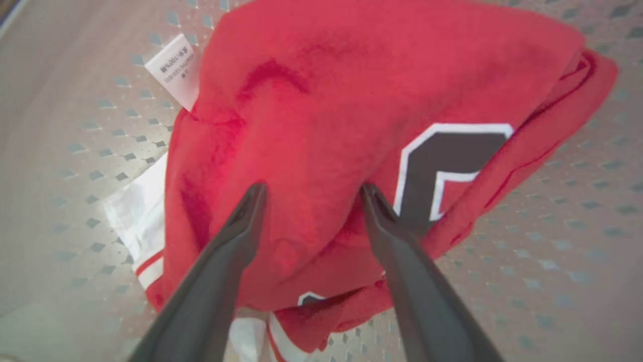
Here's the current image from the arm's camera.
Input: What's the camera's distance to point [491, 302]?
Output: It's about 12.2 cm away.
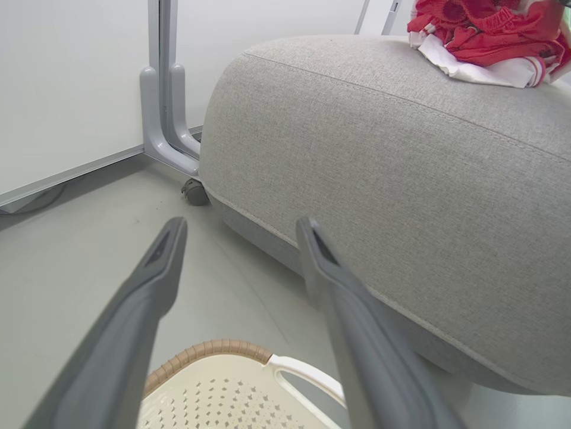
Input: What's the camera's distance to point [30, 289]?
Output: It's about 38.3 cm away.
